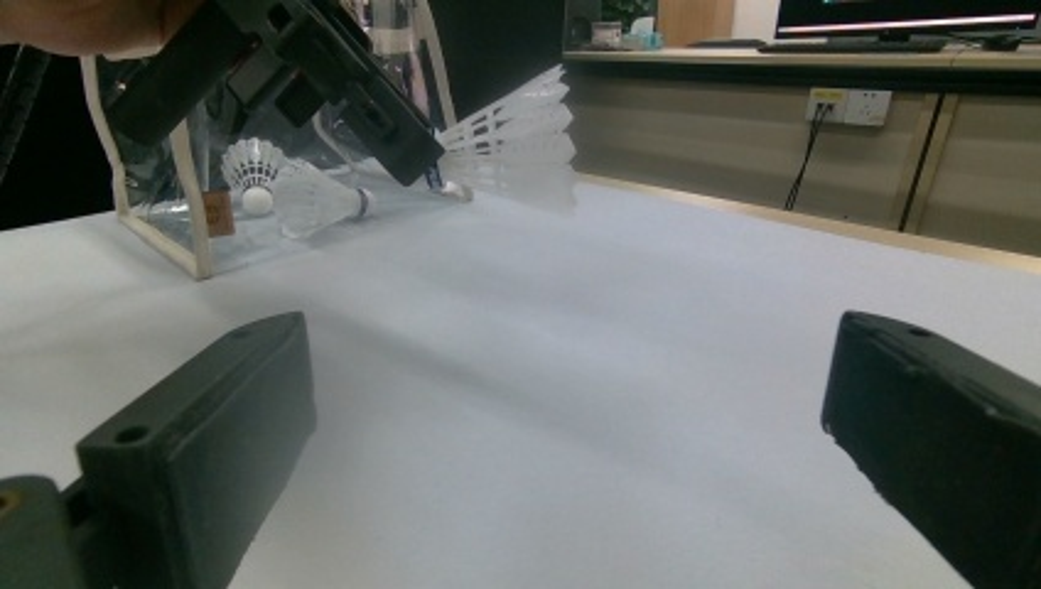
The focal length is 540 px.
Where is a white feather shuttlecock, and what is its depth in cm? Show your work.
Location: (315, 202)
Opposite edges: (270, 186), (341, 220)
Span in pixels = √((341 − 270)² + (220 − 186)²) = 79 px
True span ≈ 6.4 cm
Distance = focal length × true span / span in pixels = 540 × 6.4 / 79 = 43.7 cm
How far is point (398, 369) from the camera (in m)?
0.26
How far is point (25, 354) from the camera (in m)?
0.28
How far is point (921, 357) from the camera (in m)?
0.07
